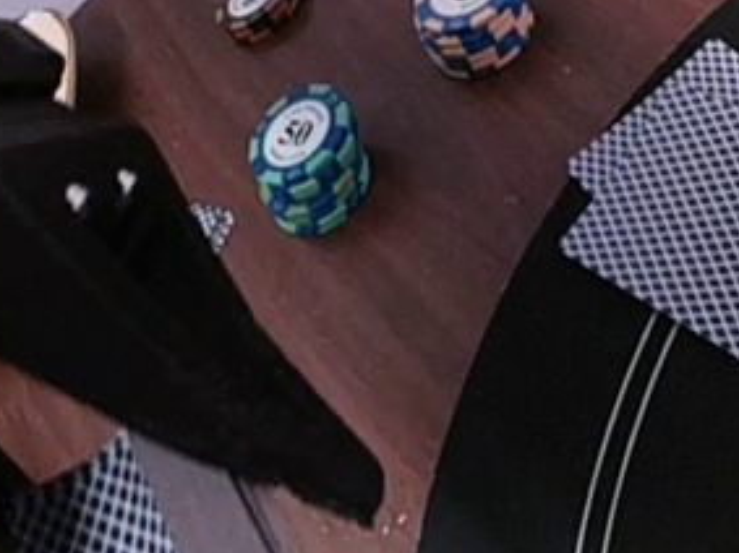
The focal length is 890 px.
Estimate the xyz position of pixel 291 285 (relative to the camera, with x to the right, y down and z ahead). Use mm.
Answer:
(-27, 3, 302)

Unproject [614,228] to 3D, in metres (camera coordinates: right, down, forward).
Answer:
(0.069, -0.013, 0.241)

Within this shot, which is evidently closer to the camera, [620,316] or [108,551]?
[108,551]

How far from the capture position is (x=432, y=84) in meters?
0.309

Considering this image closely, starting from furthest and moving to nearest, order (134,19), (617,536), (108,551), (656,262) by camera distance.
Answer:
(134,19) > (656,262) > (617,536) > (108,551)

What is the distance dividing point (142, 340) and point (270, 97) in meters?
0.257

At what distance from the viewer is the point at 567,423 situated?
22.6 cm

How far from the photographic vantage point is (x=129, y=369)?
0.361 feet

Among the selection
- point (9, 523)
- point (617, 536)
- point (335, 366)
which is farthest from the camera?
point (335, 366)

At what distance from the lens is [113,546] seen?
0.433 feet

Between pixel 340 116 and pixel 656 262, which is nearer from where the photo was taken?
pixel 656 262

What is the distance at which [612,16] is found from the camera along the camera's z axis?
0.279 m

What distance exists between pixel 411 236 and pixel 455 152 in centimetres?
3.2

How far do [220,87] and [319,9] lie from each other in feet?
0.179

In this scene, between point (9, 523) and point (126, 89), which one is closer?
point (9, 523)

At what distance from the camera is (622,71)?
267 mm

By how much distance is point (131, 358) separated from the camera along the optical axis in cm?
11.0

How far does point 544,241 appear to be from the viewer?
0.831 feet

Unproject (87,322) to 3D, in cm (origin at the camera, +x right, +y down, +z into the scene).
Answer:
(-3.5, 0.6, 10.7)

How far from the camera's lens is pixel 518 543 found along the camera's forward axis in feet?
0.717

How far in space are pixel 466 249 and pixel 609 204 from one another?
0.157ft

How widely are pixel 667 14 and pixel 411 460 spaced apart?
16.2cm
